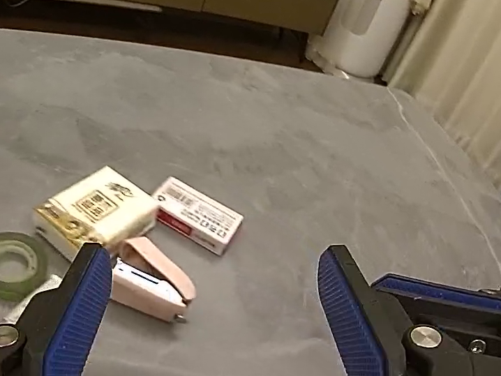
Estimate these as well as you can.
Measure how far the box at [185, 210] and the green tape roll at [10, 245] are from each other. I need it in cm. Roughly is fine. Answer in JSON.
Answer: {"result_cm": 13}
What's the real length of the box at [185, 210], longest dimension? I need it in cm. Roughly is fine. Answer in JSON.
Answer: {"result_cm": 7}
